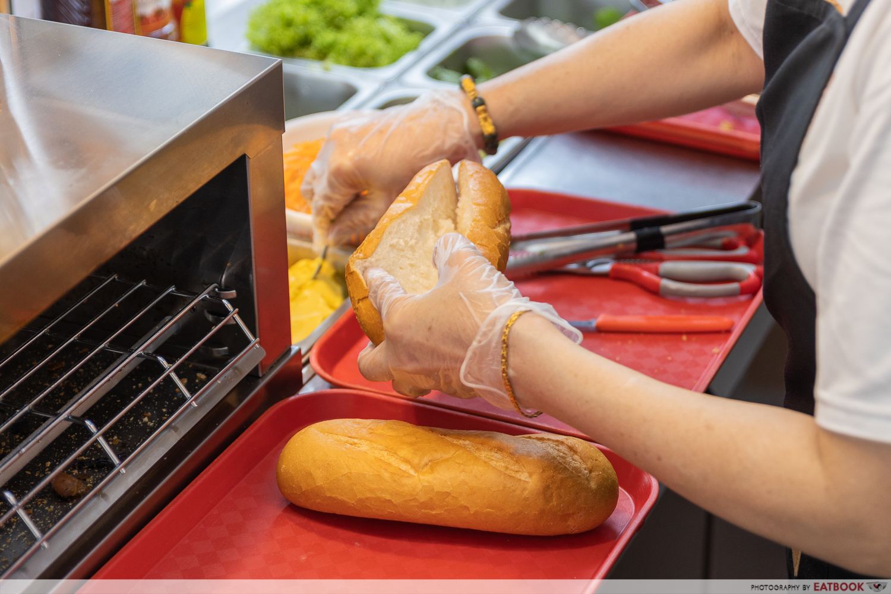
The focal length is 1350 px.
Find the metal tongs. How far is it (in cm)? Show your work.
Location: (625, 237)
Edges: (508, 260), (759, 214)
Size in the image = √((759 − 508)² + (260 − 214)²) = 255 px
True size ≈ 21.9 cm
Distance = focal length × true size / size in the image = 1350 × 21.9 / 255 = 115.9 cm
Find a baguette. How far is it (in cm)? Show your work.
Location: (448, 477)
Edges: (280, 461), (616, 490)
Size in the image = √((616 − 280)² + (490 − 461)²) = 337 px
True size ≈ 21.5 cm
Distance = focal length × true size / size in the image = 1350 × 21.5 / 337 = 86.1 cm
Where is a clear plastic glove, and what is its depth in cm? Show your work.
Location: (447, 326)
Edges: (360, 367), (547, 305)
Size in the image = √((547 − 360)² + (367 − 305)²) = 197 px
True size ≈ 12.3 cm
Distance = focal length × true size / size in the image = 1350 × 12.3 / 197 = 84.3 cm
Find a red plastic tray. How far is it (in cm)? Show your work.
Location: (352, 546)
Edges: (120, 550), (641, 519)
Size in the image = √((641 − 120)² + (550 − 519)²) = 522 px
True size ≈ 33.4 cm
Distance = focal length × true size / size in the image = 1350 × 33.4 / 522 = 86.4 cm
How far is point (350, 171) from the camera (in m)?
1.045
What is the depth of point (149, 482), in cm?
84.2
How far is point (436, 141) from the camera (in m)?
1.059
